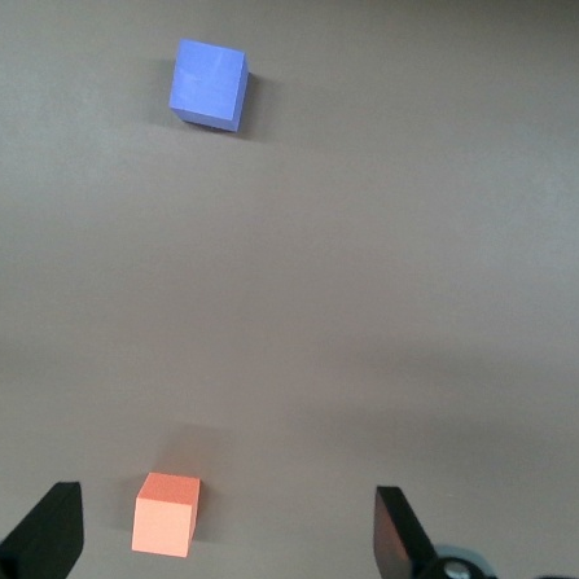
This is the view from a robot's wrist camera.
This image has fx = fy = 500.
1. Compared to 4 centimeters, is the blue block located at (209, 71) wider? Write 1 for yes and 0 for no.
1
